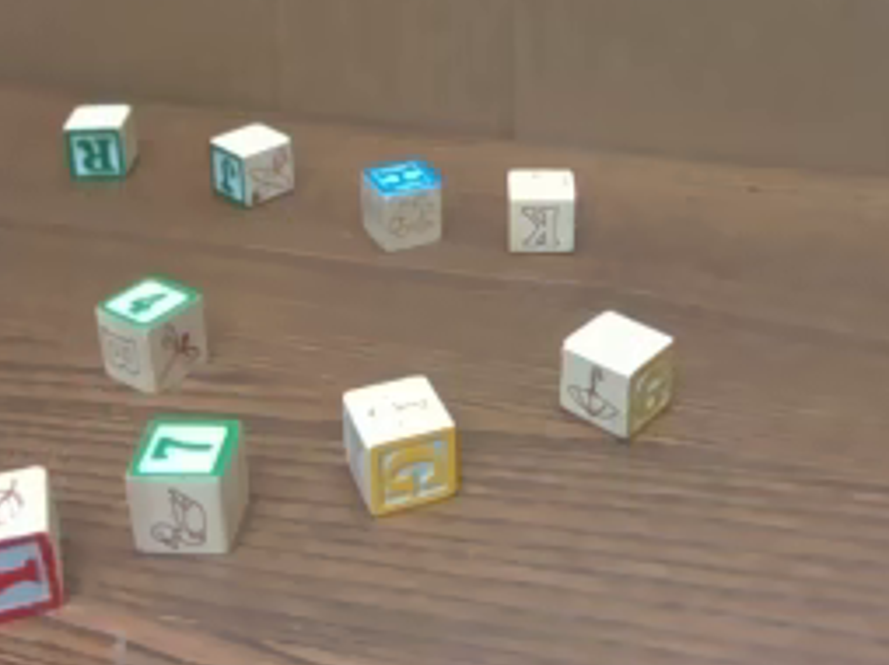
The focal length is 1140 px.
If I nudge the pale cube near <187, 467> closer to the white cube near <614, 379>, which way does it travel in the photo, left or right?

right

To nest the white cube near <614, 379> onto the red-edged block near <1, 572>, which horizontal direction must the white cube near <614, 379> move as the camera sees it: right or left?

left

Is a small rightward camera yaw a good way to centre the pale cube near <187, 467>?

no

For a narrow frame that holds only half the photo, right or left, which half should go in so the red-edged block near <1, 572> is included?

left

